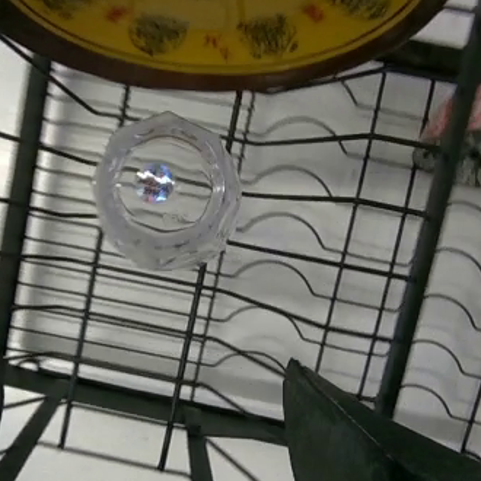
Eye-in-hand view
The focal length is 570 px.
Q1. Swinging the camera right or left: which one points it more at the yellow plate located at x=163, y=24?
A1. Left

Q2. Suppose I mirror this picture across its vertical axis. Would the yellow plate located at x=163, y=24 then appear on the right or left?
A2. Right

